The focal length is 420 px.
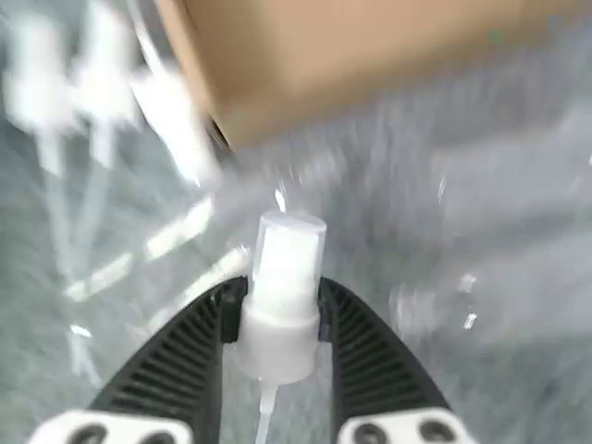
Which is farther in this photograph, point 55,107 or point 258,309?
point 55,107

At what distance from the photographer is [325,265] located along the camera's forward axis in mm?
183

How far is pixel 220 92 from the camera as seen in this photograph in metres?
0.187

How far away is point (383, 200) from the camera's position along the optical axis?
7.23 inches

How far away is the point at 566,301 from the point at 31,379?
23.6 centimetres

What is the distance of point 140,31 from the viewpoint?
17.9 centimetres

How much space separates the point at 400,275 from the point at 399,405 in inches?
4.12

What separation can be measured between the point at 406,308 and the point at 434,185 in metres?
0.056

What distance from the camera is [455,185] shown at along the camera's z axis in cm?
18.4

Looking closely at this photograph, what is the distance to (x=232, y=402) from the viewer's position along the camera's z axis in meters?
0.182

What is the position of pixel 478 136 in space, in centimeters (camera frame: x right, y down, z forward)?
(7.7, -3.8, 18.4)

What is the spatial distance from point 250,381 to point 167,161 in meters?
0.102

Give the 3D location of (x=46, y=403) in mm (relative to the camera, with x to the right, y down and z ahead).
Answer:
(-111, 78, 179)

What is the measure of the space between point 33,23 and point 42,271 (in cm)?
10.5

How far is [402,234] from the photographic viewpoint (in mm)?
184

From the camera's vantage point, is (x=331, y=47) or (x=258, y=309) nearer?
(x=258, y=309)

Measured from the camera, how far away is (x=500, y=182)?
7.26 inches

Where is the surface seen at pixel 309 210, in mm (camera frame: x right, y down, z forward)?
(2, -5, 183)

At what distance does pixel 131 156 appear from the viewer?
180mm

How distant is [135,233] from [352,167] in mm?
99

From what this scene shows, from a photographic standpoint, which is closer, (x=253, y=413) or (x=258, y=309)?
(x=258, y=309)
